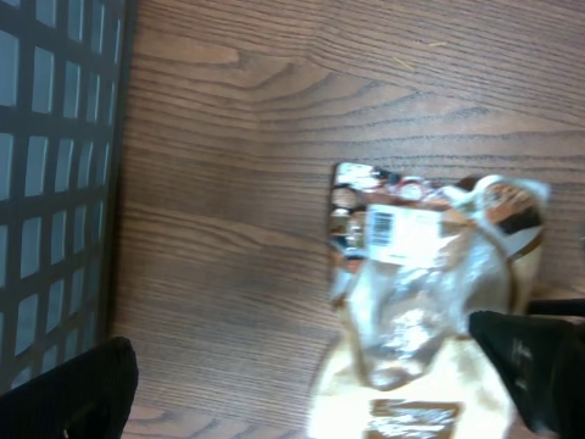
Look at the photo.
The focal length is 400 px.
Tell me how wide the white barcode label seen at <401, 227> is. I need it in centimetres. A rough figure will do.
roughly 5 cm
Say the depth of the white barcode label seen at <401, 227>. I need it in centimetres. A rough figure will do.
roughly 29 cm
